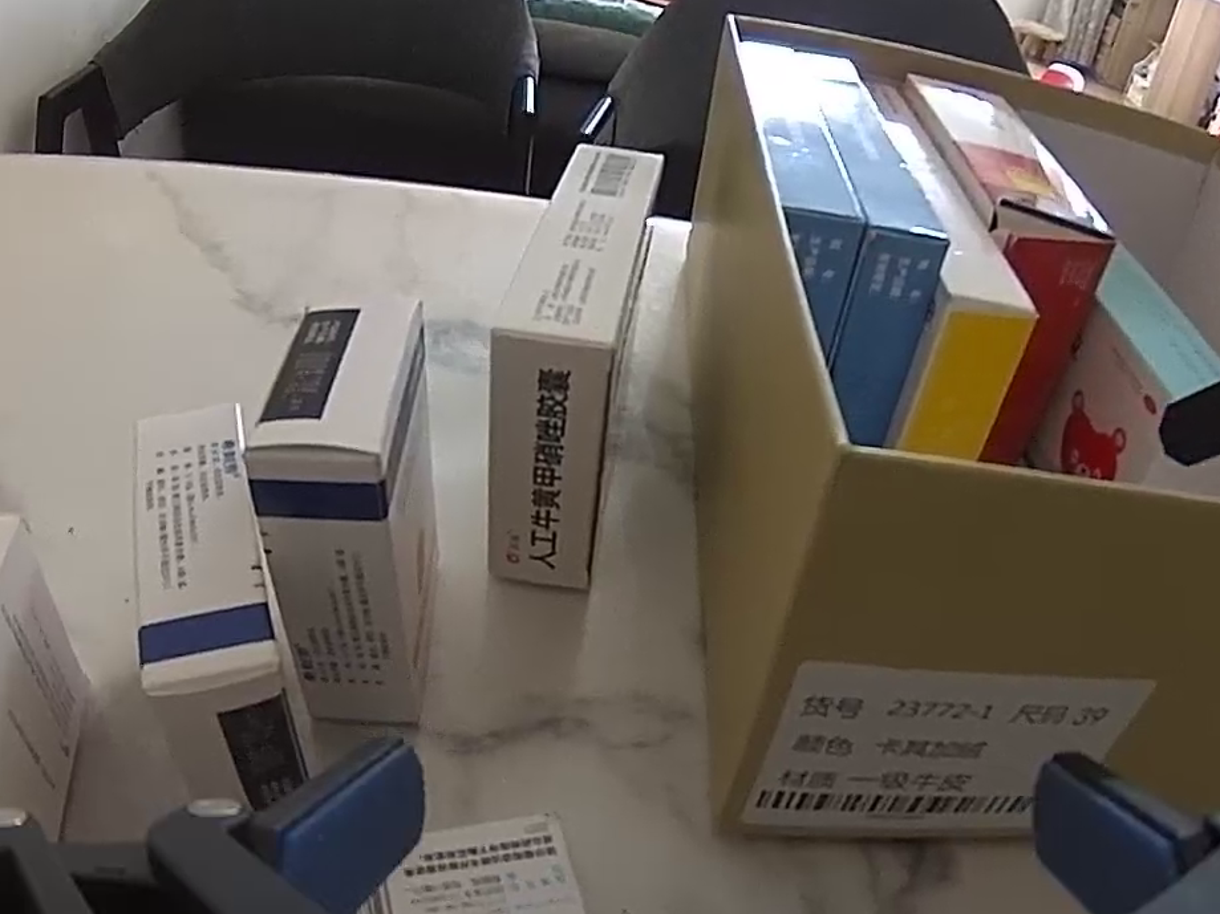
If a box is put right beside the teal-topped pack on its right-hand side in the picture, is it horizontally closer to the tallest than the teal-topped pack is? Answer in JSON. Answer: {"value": "no"}
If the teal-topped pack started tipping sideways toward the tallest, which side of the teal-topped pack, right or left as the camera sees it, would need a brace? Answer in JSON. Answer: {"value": "left"}
